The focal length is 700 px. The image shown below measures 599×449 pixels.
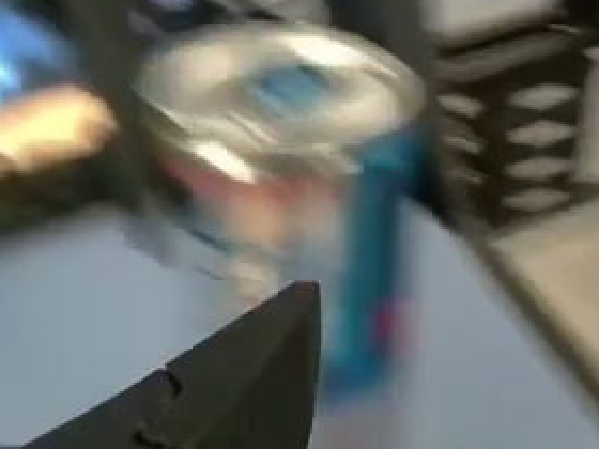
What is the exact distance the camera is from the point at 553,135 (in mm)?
656

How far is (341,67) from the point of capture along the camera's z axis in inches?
6.28

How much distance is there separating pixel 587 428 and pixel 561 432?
1.4cm

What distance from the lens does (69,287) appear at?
49.8cm

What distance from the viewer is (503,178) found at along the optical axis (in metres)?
0.666

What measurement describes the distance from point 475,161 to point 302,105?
522 millimetres

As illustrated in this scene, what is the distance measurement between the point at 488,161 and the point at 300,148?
541 millimetres

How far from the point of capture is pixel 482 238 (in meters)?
0.465

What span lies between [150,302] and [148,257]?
0.134ft

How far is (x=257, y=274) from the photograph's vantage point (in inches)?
6.07

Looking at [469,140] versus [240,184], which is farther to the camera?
[469,140]

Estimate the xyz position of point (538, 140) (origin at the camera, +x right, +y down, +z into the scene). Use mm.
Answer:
(234, -83, 652)

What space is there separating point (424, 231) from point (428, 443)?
15.8 cm

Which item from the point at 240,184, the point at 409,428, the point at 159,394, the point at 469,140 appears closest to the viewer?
the point at 159,394

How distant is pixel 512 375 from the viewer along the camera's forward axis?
0.393m

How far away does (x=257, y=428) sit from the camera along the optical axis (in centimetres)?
7.7

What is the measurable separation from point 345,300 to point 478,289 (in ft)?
0.986

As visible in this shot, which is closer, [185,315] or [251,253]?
[251,253]

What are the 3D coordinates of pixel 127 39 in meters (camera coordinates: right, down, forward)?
(-0.037, -0.041, 0.159)

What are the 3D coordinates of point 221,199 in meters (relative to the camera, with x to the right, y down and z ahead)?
(-0.016, -0.005, 0.149)

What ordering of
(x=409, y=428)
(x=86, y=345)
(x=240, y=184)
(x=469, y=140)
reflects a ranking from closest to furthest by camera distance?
(x=240, y=184) < (x=409, y=428) < (x=86, y=345) < (x=469, y=140)

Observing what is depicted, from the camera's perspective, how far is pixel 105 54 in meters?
0.158
